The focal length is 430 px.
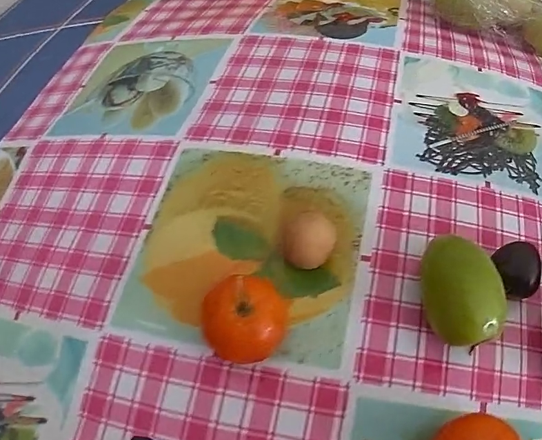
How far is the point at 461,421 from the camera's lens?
0.419 feet

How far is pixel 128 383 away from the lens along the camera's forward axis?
175 mm

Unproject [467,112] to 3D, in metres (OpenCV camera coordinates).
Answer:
(0.126, -0.077, 0.256)

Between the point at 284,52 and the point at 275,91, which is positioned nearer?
the point at 275,91

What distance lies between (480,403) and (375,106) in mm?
187

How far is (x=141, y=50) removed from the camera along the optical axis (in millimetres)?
326

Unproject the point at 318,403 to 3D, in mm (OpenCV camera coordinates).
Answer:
(19, 75, 162)

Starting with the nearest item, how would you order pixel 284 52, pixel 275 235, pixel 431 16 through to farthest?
1. pixel 275 235
2. pixel 284 52
3. pixel 431 16

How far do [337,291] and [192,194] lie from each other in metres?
0.097

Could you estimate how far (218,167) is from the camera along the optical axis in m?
0.240

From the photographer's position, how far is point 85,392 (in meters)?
0.174

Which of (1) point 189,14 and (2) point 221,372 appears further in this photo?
(1) point 189,14

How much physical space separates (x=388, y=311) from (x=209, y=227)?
0.325 ft

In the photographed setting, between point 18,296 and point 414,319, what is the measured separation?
212 millimetres

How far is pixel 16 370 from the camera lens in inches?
7.23

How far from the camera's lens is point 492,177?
0.223m

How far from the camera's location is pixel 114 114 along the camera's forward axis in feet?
0.929

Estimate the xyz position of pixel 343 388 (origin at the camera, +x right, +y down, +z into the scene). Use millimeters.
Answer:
(30, 70, 165)

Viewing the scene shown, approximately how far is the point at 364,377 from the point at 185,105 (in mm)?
207

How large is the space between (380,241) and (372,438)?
0.312 ft

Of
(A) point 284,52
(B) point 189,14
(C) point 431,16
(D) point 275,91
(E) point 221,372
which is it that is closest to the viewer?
(E) point 221,372

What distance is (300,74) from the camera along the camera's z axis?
284 mm

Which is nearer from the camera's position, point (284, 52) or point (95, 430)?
point (95, 430)
